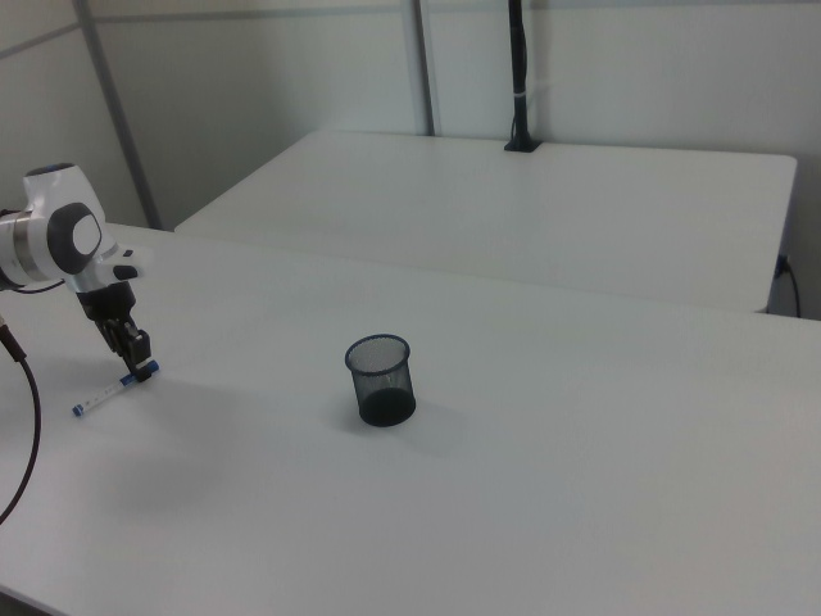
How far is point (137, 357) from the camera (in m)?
1.201
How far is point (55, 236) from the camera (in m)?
1.007
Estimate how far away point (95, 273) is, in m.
1.129
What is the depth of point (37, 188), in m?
1.050
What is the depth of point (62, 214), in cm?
102.6
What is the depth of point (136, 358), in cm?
120.1
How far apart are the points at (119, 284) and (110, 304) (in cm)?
3.3
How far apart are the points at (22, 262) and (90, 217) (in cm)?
10.8
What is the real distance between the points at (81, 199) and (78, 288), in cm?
13.5
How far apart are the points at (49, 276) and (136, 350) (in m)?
0.197
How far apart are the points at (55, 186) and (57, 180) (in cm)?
1.0
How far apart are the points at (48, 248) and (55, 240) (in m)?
0.014
